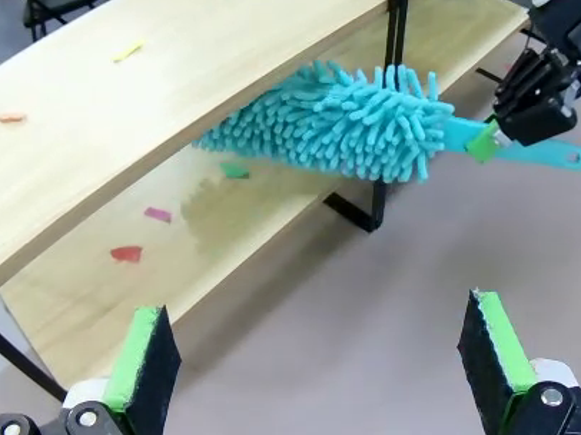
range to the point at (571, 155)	16.0 in
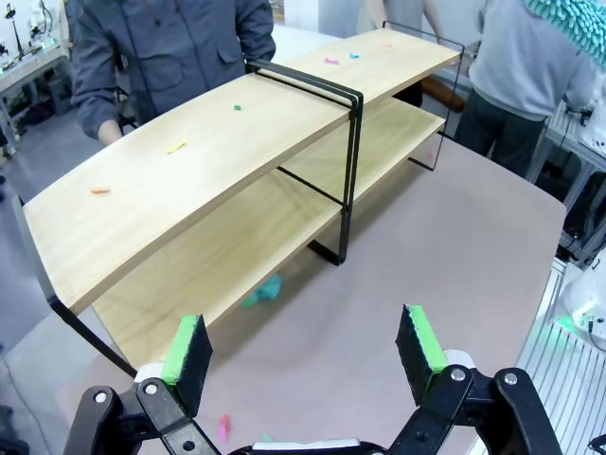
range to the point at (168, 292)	17.9 in
